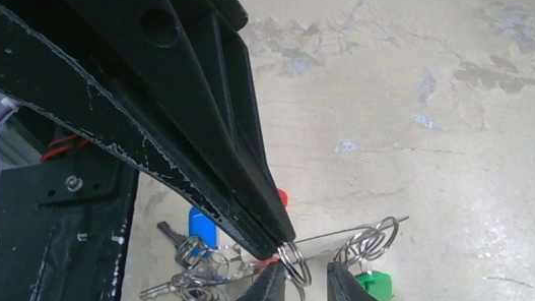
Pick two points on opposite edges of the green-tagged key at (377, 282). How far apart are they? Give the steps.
Actual size ~ 2.3 cm
Endpoints: (367, 272), (391, 296)
Size in pixels = sqrt((391 - 367)**2 + (296 - 272)**2) = 34 px
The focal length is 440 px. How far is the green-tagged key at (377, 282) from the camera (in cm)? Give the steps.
Distance = focal length * actual size / size in pixels = 440 * 2.3 / 34 = 29.8 cm
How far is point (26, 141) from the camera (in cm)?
41.5
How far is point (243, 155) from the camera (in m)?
0.137
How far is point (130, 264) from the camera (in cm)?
33.3
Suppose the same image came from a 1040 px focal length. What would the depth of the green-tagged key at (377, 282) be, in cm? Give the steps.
Distance = focal length * actual size / size in pixels = 1040 * 2.3 / 34 = 70.4 cm
